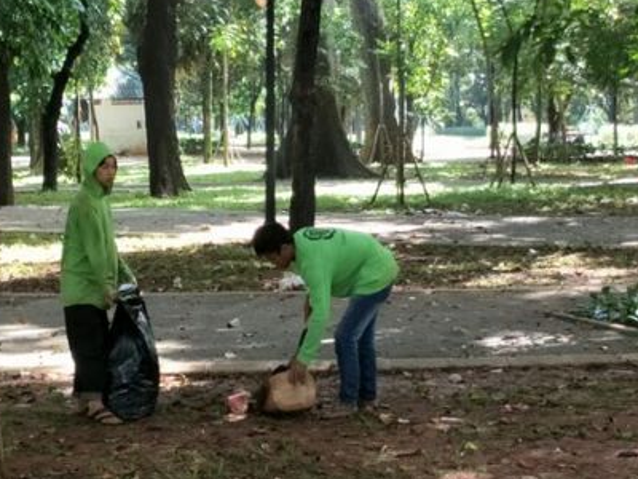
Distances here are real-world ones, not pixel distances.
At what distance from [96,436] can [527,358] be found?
130 inches

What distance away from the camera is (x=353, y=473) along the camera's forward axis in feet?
18.6

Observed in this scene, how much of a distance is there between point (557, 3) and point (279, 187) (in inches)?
670

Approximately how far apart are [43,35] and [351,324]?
54.6 ft

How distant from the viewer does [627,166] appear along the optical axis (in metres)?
38.6

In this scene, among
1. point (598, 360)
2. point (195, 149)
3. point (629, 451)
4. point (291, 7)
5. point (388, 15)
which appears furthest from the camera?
point (195, 149)

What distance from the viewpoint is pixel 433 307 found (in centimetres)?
1048

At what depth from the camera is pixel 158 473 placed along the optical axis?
5646 millimetres

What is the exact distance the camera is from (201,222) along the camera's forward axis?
1875cm

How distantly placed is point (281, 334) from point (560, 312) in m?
2.51

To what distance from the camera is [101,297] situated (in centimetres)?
656

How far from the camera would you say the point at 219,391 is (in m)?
7.41

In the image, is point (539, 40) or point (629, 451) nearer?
point (629, 451)

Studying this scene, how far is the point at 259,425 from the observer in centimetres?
654

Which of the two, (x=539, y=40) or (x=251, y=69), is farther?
(x=251, y=69)

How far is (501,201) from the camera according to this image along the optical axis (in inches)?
892

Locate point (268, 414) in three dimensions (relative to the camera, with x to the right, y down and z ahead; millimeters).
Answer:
(-282, 980, 6677)

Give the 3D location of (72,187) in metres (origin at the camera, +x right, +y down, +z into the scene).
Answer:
(-6.31, -1.33, 30.55)

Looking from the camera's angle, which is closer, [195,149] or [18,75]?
[18,75]

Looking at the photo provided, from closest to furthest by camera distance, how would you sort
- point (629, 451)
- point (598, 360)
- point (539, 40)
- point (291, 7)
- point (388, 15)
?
point (629, 451)
point (598, 360)
point (539, 40)
point (388, 15)
point (291, 7)

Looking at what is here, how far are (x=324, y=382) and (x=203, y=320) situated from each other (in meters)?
2.60

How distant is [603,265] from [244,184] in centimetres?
1873

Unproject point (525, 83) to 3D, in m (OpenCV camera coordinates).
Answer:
(5.19, -3.90, 30.31)
